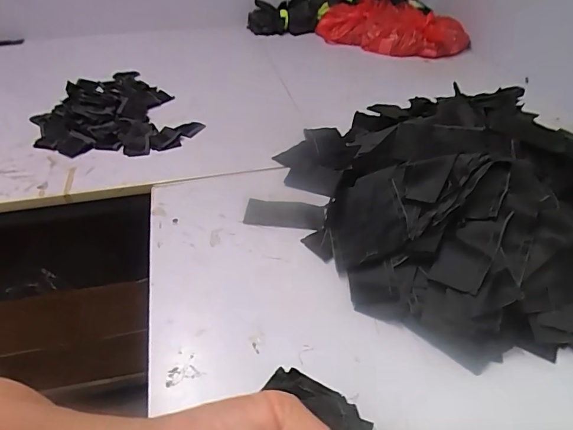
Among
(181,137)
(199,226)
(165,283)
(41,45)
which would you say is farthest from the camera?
(41,45)

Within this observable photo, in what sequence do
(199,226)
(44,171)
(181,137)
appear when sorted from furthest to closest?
(181,137), (44,171), (199,226)

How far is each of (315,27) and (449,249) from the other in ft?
3.386

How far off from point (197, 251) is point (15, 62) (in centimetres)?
113.1

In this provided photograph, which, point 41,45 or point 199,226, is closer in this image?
point 199,226

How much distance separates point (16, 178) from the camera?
0.705 m

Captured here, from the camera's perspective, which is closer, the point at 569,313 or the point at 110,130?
the point at 569,313

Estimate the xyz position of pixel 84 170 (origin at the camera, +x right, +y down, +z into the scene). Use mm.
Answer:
(-356, -78, 734)

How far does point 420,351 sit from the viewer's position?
439mm

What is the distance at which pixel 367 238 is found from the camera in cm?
53.7

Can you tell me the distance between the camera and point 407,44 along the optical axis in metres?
1.153

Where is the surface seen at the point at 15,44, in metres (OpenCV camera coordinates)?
(-0.847, -0.535, 1.302)

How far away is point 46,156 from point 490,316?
760 millimetres

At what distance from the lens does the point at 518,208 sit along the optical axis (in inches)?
18.51

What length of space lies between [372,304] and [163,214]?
34.0cm

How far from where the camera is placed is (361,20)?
4.070 feet

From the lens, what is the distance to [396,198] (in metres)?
0.551

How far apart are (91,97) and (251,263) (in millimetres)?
573

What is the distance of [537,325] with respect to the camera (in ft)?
1.432

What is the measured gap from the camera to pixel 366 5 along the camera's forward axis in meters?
1.255

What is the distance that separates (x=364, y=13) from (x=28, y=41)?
40.97 inches

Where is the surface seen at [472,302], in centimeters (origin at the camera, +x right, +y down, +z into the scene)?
(19.5, 9.2, 43.8)

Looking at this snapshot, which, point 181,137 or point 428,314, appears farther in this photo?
point 181,137
